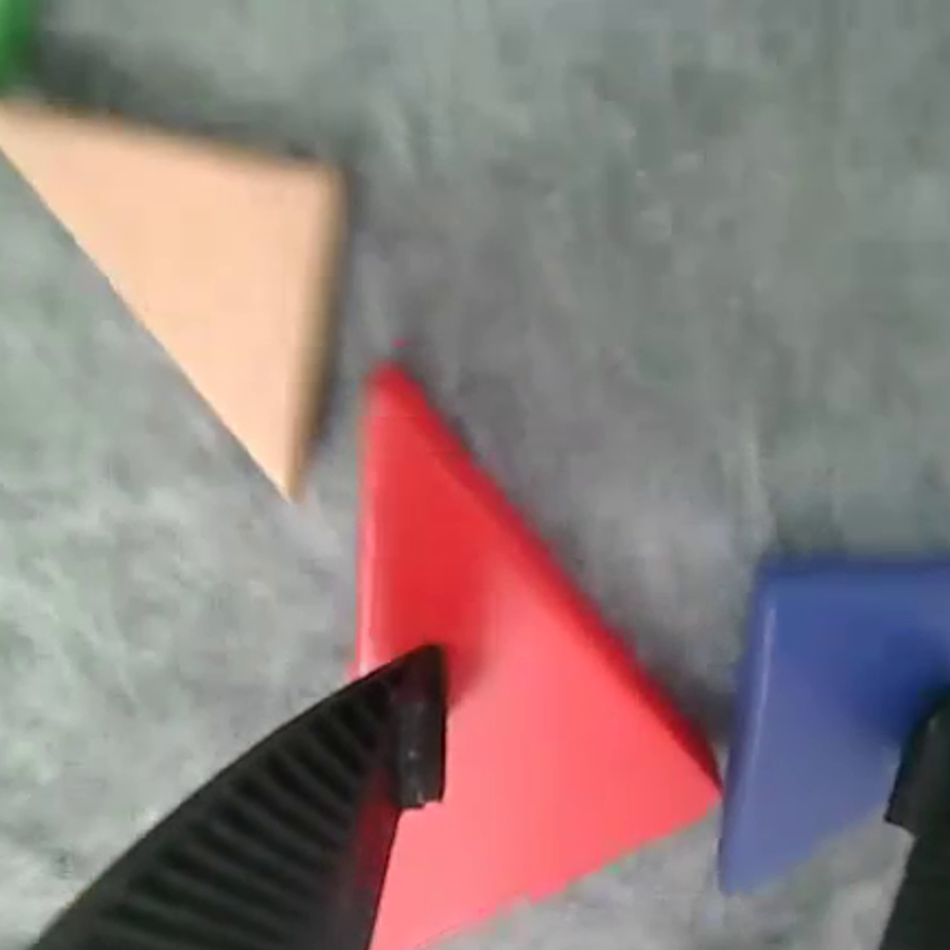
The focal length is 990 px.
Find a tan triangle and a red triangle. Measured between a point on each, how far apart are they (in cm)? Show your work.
Tan triangle: at (211, 246), depth: about 9.7 cm
Red triangle: at (499, 657), depth: about 12.1 cm
Difference across the image: about 5.2 cm
Depth difference = 12.1 - 9.7 = 2.4 cm
Total distance = sqrt(difference across the image^2 + depth difference^2) = sqrt(5.2^2 + 2.4^2) = 5.7 cm
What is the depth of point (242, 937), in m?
0.082
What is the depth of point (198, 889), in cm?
8.5
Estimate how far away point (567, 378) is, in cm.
11.0
